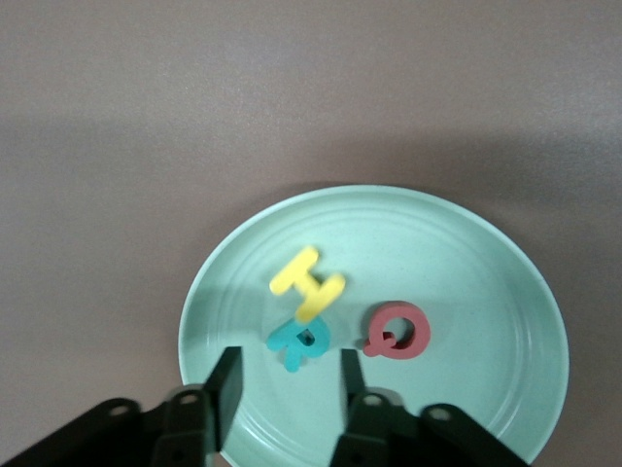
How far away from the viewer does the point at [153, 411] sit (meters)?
0.121 meters
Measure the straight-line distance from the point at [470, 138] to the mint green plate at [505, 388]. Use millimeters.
135 millimeters
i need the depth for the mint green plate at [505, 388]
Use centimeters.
20.4 centimeters
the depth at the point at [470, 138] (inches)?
7.3 inches
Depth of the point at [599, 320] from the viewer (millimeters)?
200 millimeters
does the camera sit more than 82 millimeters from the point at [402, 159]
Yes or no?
Yes
